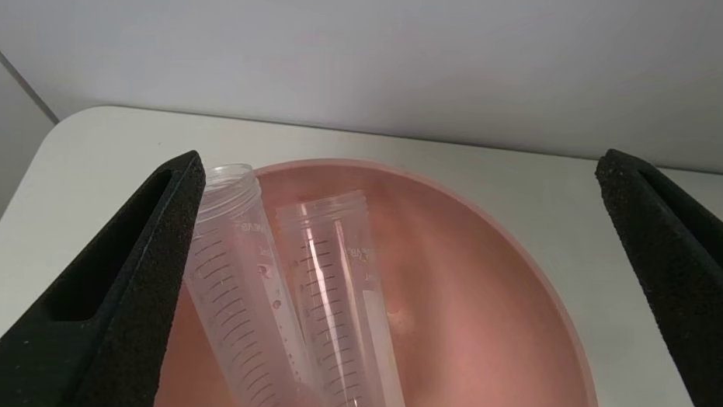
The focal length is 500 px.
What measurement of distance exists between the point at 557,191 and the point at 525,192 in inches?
0.67

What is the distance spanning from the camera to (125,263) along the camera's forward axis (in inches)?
3.38

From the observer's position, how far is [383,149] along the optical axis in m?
0.264

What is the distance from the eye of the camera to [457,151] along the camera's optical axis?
26.5 centimetres

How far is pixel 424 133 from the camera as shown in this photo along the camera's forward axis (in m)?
0.264

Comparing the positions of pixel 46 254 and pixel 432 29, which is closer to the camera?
pixel 432 29

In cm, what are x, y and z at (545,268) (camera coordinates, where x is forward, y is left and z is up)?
(23.6, -8.7, -3.0)

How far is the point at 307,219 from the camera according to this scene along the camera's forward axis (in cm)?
18.4

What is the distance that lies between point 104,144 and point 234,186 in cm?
15.6

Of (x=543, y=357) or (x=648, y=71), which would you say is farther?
(x=648, y=71)

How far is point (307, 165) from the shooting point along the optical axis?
17.3 centimetres

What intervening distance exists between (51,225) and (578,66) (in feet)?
0.830

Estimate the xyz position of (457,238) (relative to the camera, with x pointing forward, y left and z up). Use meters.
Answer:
(0.177, -0.034, -0.012)

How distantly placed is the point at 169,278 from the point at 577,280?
194mm

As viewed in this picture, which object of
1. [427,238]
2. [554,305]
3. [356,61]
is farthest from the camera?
[356,61]

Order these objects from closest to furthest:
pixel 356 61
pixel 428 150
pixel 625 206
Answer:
pixel 625 206, pixel 356 61, pixel 428 150

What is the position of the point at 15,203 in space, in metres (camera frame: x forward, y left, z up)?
(0.247, 0.172, 0.000)

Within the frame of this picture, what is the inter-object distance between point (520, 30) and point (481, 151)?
0.267 feet

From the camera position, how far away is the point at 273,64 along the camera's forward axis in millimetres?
228

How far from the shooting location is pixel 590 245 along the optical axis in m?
0.242

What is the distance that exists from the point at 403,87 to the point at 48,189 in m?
0.184

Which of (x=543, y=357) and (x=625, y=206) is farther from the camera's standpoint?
(x=543, y=357)

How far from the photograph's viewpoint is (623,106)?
8.87 inches
